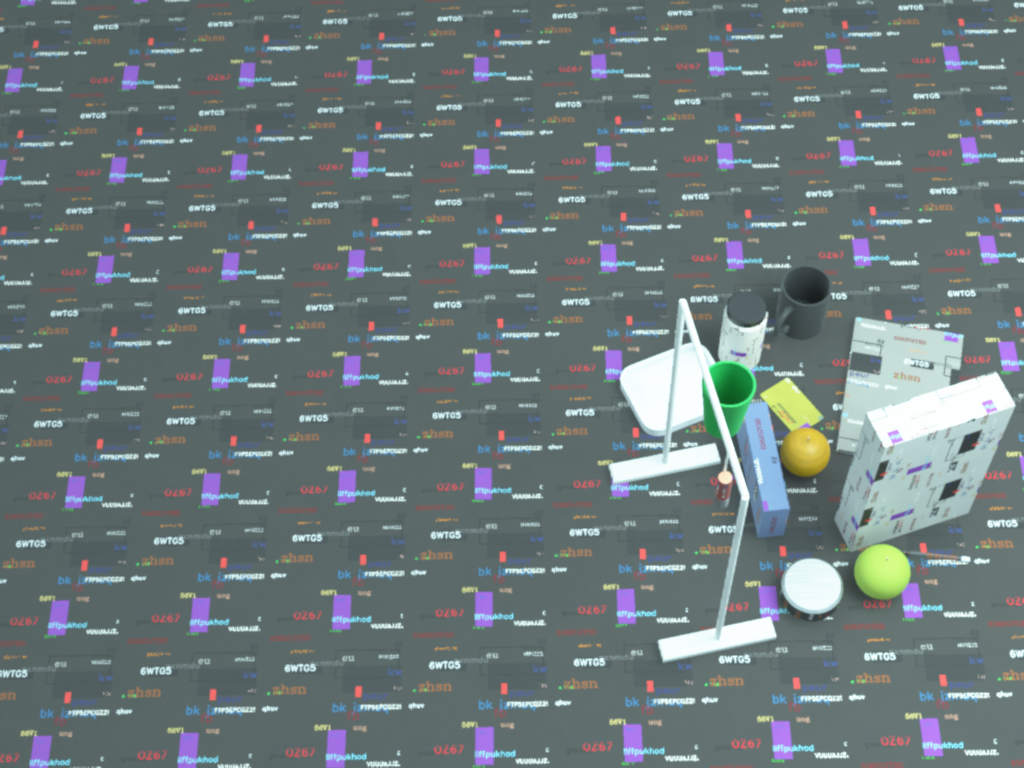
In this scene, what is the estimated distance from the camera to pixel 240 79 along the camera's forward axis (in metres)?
2.961

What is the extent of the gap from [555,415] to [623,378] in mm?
116

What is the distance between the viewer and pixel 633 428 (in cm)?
259.0

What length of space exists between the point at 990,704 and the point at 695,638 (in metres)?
0.404

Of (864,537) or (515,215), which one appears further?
(515,215)

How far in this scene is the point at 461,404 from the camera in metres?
2.618

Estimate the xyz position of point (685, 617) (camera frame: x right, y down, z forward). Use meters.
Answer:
(0.241, 0.325, 2.431)

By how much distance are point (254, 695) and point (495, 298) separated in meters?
0.726

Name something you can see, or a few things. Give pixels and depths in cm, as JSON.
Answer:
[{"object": "tray", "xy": [654, 388], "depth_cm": 262.2}, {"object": "box", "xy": [922, 460], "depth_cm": 229.4}]

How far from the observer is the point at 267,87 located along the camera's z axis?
2.951m

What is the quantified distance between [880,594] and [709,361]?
0.449 meters

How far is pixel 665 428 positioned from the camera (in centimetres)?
246.2

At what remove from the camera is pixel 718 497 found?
7.092ft

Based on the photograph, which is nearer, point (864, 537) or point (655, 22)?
point (864, 537)

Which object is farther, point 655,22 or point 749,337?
point 655,22

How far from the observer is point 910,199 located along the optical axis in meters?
2.799

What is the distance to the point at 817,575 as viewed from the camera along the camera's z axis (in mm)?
2421

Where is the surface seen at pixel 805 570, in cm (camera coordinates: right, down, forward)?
(40.7, 25.9, 242.6)
